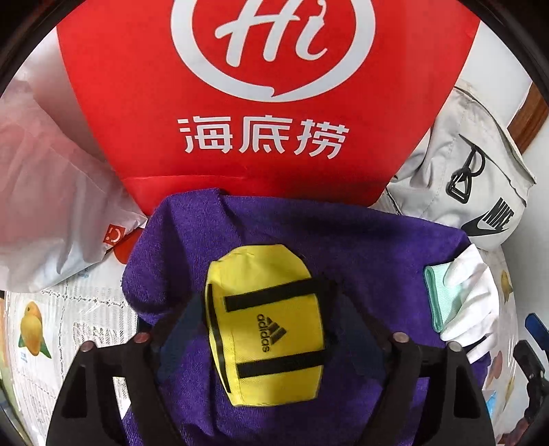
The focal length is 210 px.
Operator: Which one's nearer, the mint cloth at (436, 295) or the red paper bag at (268, 103)?
Robot: red paper bag
Operator: Answer this for the image: the point at (148, 352) closer to the camera than the purple towel at (360, 247)?
Robot: yes
Operator: Camera-wise, the point at (276, 342) or the point at (262, 186), which is closer?
Robot: point at (276, 342)
Operator: which is deeper the point at (172, 151) or the point at (360, 360)
Robot: point at (172, 151)
